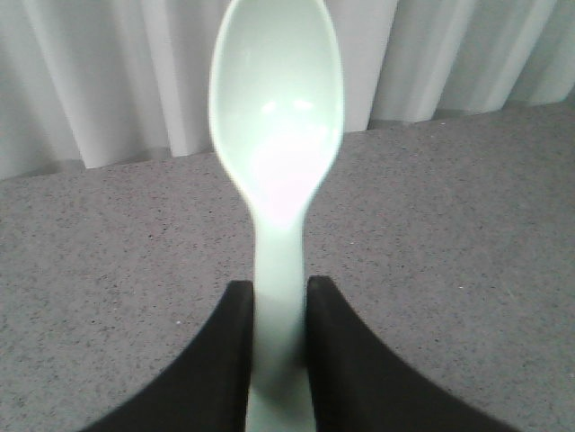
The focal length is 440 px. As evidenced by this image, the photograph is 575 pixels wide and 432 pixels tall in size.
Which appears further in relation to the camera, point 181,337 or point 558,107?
point 558,107

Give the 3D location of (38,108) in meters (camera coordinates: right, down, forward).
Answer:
(-0.343, -0.128, 0.643)

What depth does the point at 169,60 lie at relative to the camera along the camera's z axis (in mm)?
561

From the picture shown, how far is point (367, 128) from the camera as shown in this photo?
735mm

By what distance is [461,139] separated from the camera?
705mm

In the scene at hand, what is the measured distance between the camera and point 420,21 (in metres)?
0.630

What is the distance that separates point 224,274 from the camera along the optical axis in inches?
21.16

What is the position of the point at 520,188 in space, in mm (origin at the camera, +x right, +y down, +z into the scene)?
(342, -13, 636)

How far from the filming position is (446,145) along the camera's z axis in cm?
69.6

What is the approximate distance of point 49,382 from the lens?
0.454m

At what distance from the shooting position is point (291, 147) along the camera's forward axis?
0.125 m

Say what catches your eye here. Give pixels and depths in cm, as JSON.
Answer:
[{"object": "pale mint-green spoon", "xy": [276, 118], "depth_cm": 12.7}]

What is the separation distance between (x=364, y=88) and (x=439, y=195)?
0.616 ft

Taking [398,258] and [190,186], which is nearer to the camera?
[398,258]

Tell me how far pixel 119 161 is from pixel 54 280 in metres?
0.207

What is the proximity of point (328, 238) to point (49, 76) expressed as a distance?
39.4 cm

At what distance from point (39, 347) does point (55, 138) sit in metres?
0.329

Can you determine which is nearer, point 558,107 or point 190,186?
point 190,186
